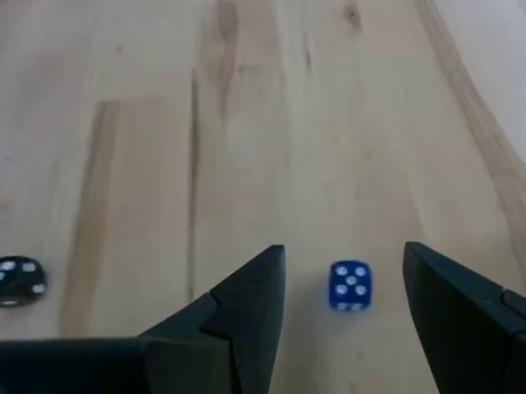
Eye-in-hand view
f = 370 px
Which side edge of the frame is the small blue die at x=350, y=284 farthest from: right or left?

Left

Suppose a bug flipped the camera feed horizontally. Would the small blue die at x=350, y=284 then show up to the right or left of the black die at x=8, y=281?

Left

